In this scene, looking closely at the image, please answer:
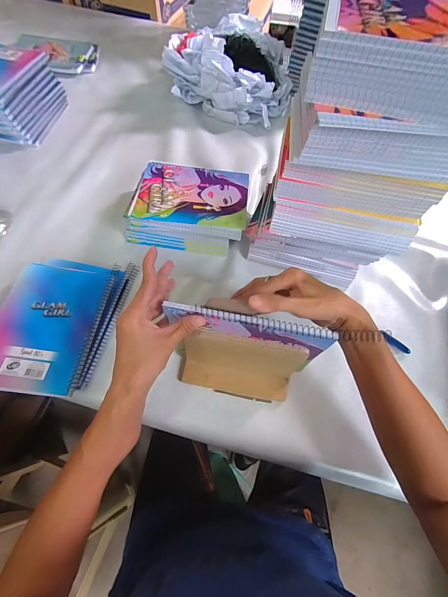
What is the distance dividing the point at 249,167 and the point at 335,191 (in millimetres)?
366

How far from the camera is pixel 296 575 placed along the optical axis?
0.876ft

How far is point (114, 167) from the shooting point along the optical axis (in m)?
0.649

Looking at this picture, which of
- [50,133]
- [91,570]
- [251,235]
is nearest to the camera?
[251,235]

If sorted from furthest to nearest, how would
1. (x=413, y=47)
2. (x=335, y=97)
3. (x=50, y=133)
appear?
1. (x=50, y=133)
2. (x=335, y=97)
3. (x=413, y=47)

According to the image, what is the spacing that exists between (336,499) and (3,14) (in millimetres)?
2257

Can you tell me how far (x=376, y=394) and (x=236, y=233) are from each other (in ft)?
1.039

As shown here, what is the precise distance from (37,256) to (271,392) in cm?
48.5

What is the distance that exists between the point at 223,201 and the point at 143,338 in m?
0.319

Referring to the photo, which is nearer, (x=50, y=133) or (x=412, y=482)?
(x=412, y=482)

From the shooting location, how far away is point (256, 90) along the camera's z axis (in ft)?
2.320

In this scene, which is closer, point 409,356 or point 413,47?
point 413,47

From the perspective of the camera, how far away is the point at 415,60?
9.51 inches

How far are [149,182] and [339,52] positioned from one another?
0.362 metres

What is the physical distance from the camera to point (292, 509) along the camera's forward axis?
49.0 cm

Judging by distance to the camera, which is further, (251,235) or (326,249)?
(251,235)

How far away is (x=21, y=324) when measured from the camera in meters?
0.415

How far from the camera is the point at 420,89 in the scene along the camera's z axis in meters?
0.257

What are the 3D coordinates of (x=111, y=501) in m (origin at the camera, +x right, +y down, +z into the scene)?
(-0.353, 0.636, 0.863)

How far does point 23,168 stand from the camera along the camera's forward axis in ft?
2.100

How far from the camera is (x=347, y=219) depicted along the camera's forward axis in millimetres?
389

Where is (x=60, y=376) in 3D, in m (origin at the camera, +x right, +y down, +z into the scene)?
(-0.228, 0.109, 0.384)

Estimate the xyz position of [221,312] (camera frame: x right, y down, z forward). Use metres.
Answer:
(-0.002, 0.015, 0.301)
